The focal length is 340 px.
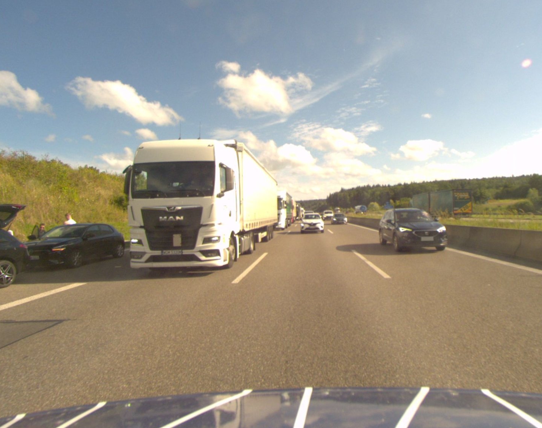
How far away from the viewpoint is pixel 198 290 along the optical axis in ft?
26.7

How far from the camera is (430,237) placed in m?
12.5

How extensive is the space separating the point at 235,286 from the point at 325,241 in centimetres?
1176

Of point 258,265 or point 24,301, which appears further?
point 258,265

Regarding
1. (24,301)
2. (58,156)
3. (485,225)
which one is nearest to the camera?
(24,301)

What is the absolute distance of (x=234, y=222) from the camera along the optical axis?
10.8 metres

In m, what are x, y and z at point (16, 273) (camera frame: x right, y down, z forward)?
(-6.15, 1.46, 9.24)

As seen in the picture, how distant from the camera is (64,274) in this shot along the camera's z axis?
37.7 ft

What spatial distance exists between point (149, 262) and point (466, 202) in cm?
4012

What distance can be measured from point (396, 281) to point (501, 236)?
6240 mm

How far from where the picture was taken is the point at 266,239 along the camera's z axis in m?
19.3

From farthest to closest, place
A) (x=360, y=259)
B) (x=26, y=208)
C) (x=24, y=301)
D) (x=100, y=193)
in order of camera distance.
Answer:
(x=100, y=193)
(x=26, y=208)
(x=360, y=259)
(x=24, y=301)

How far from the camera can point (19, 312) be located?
6986 mm

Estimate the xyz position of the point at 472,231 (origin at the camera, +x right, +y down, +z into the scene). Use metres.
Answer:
(8.35, 0.72, 13.28)

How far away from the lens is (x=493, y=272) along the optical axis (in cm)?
817

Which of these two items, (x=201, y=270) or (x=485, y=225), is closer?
(x=201, y=270)

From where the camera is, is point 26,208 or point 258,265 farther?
point 26,208

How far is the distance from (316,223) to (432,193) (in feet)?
98.6

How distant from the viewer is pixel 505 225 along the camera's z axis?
11.9 m

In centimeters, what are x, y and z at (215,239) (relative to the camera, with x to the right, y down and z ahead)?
(-137, 65, 902)

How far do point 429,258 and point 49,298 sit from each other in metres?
10.6

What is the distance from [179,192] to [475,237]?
1146 centimetres

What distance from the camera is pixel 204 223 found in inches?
354
